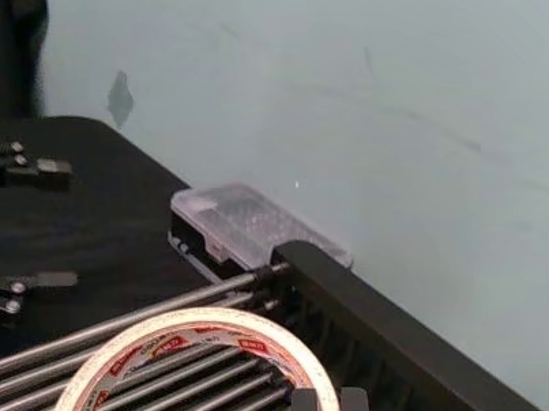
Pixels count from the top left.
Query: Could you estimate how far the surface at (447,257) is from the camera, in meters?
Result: Approx. 0.387 m
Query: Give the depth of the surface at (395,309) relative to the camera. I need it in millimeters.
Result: Approx. 326 mm
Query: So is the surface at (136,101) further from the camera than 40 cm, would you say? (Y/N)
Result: Y
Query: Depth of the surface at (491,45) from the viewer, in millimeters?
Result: Approx. 334 mm
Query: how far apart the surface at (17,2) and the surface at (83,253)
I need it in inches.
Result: Approx. 22.9 in
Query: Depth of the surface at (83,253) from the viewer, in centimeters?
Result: Approx. 49.0 cm
